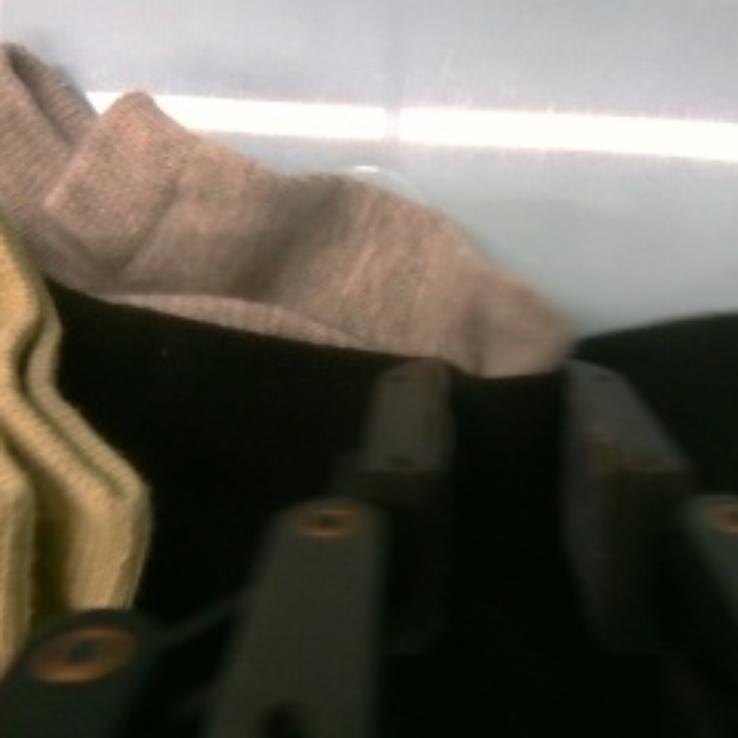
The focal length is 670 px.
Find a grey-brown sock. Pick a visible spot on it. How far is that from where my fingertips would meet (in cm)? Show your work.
Where the fingertips would meet: at (488, 408), depth: about 11.2 cm
Grey-brown sock: at (278, 244), depth: about 10.3 cm
Ahead = object depth - fingertip depth = 10.3 - 11.2 = -0.9 cm
Right of the fingertips: about -3.3 cm
Down from the fingertips: about -2.6 cm
Distance = sqrt(ahead^2 + right^2 + down^2) = sqrt((-0.9)^2 + (-3.3)^2 + (-2.6)^2) = 4.3 cm
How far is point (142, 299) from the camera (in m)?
0.104
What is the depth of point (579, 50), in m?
0.112
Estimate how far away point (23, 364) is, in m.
0.090
